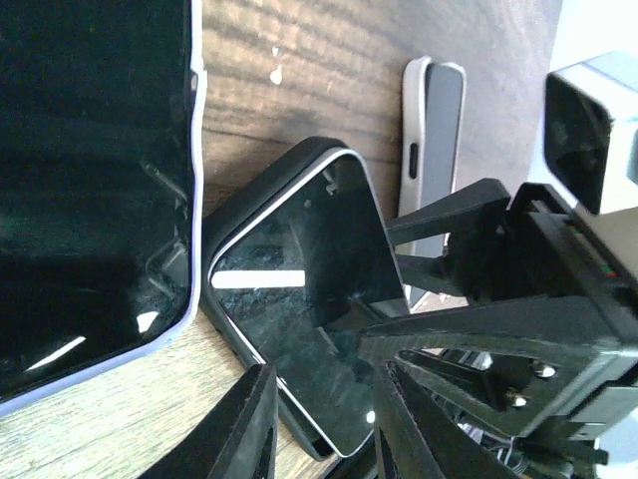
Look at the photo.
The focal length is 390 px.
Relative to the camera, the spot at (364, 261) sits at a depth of 16.1 cm.
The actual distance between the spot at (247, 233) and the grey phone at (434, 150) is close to 15.6 cm.
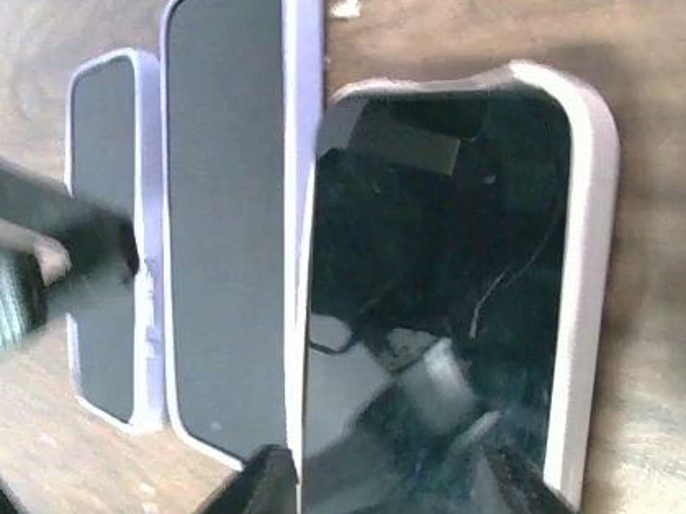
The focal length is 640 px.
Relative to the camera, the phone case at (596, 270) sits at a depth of 10.9 cm.
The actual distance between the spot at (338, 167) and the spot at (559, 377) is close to 7.2 cm.
